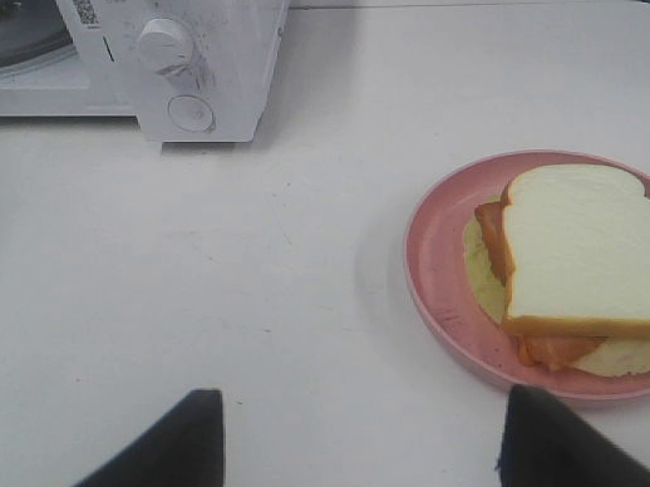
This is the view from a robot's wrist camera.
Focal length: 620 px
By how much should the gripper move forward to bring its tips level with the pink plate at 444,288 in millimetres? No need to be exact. Approximately 294 mm.
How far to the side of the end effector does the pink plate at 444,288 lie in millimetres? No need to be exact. 62 mm right, roughly.
